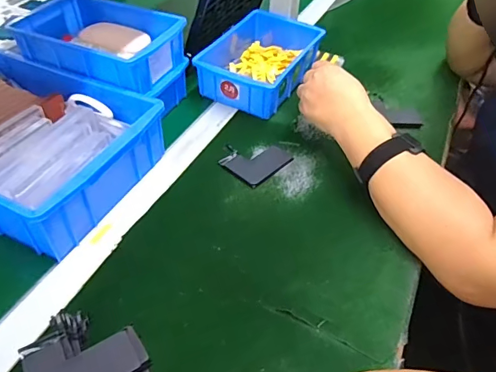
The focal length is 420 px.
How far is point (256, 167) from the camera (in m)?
0.56
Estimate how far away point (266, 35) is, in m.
0.64
